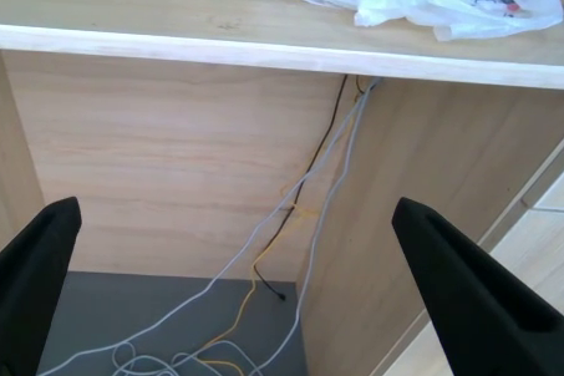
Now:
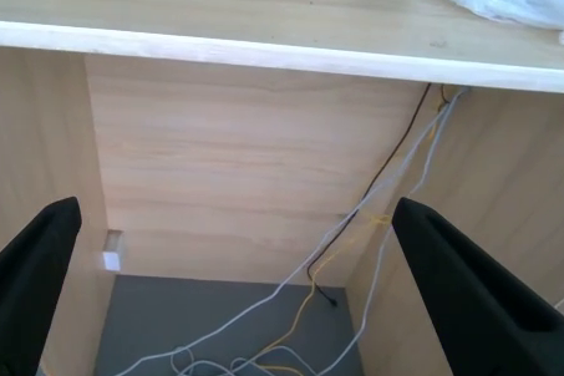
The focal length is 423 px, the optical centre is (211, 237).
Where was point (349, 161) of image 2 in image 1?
[278, 154]
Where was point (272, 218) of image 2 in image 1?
[210, 212]
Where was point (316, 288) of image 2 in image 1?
[262, 282]
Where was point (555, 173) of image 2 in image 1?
[439, 160]
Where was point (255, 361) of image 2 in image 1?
[197, 356]
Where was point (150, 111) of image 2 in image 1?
[72, 106]
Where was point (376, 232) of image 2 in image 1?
[315, 224]
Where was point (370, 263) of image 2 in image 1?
[312, 257]
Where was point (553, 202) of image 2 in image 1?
[436, 189]
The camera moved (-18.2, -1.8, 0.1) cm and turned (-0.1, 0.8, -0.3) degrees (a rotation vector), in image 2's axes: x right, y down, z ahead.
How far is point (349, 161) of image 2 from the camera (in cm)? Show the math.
Match in image 1: (278, 154)
Lens distortion: small
Corrected for the turn = (278, 154) rotated by (0.1, -0.8, 0.3) degrees = (272, 154)
Disparity in x = 272 - 349 = -77 px
Pixels from centre = 272 - 211 = 61 px
Depth = (focal length * move right - pixels from centre * move ahead) / disparity = (423 * (-18.2) - 61 * 0.1) / (-77) = (-7698.6 - 6.1) / (-77) = -7704.7 / (-77) = 100.1 cm
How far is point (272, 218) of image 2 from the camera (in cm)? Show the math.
Match in image 1: (210, 212)
Lens distortion: small
Corrected for the turn = (210, 212) rotated by (0.1, -0.8, 0.3) degrees = (204, 211)
Disparity in x = 204 - 272 = -68 px
Pixels from centre = 204 - 211 = -7 px
Depth = (focal length * move right - pixels from centre * move ahead) / disparity = (423 * (-18.2) - (-7) * 0.1) / (-68) = (-7698.6 - (-0.7)) / (-68) = -7697.9 / (-68) = 113.2 cm
